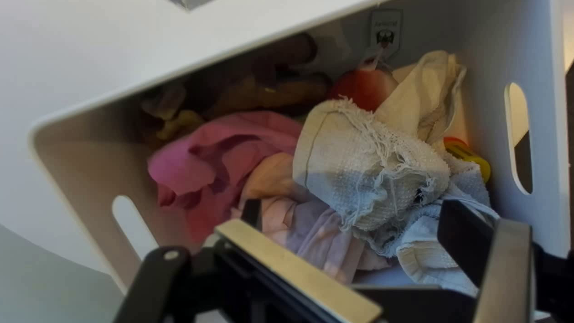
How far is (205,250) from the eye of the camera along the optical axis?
11.7 cm

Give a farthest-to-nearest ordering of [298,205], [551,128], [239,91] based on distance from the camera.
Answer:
[298,205]
[239,91]
[551,128]

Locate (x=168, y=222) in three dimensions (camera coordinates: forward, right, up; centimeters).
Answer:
(39.7, -14.1, -7.2)

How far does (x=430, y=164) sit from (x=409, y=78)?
3.14 inches

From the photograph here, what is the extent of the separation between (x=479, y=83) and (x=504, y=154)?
2.77 inches

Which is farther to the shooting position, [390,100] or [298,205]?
[298,205]

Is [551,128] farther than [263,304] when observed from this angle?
Yes

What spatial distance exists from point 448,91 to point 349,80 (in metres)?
0.111

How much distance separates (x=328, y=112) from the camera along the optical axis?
30.2 cm

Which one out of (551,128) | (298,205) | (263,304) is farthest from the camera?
(298,205)

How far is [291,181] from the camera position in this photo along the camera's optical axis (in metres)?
0.347

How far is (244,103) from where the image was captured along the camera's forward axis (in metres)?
0.301

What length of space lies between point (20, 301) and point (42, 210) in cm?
20.5

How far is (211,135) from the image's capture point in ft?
1.020

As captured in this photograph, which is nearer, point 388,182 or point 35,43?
point 388,182

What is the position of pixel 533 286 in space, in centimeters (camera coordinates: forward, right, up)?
(8.8, 6.5, -3.3)

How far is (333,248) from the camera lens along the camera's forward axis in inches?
13.16

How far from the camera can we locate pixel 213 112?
1.047 ft

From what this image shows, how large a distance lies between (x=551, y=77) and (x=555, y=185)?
0.246ft

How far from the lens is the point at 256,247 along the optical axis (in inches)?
4.04

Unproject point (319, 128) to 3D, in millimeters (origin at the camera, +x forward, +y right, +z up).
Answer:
(303, 30, 30)

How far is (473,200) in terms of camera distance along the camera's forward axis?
30.8 cm

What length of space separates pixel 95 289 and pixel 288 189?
40.9 centimetres
